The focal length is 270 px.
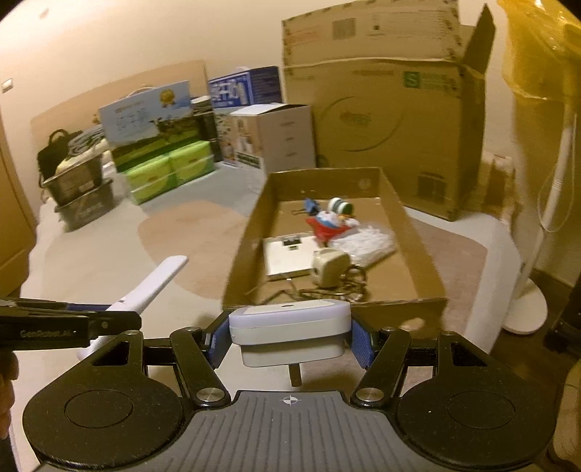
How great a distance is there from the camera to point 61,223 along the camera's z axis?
2.238 feet

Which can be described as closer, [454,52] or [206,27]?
[454,52]

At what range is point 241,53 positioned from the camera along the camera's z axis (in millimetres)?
1348

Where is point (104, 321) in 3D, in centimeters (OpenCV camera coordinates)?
(-12.6, 4.7, 15.0)

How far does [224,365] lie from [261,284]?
123mm

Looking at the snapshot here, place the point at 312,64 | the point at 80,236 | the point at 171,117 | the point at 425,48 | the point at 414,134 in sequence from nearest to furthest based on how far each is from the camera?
the point at 425,48 → the point at 414,134 → the point at 312,64 → the point at 80,236 → the point at 171,117

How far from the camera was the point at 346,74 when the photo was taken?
0.417 m

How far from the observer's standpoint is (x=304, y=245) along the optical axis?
409 millimetres

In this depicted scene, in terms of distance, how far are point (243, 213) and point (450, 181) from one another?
38.7 centimetres

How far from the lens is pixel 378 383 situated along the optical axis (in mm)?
62

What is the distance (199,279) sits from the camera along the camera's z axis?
0.379m

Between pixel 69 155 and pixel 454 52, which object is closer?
pixel 454 52

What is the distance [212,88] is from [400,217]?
0.638 m

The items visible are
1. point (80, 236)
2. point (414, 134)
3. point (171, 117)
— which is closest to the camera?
point (414, 134)

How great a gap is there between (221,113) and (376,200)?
1.665 ft

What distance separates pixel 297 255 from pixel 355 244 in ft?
0.276

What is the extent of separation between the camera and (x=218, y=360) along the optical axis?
10.0cm

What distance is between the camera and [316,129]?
1.792 ft

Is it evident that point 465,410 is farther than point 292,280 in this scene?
No

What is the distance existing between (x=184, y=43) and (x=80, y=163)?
160.3 cm

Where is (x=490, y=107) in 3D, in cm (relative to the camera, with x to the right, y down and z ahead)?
(70.3, -50.3, 65.4)

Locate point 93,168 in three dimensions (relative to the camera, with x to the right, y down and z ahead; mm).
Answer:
(-545, -232, 591)

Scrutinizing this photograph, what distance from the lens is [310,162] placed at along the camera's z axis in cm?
58.0
